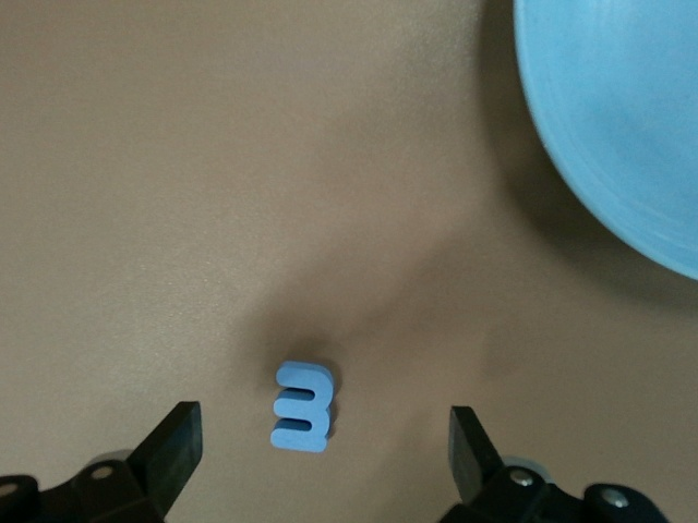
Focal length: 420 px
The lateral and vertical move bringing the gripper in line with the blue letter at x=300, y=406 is 0.01 meters left and 0.00 meters up.
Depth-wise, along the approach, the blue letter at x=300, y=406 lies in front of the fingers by 0.01 meters.
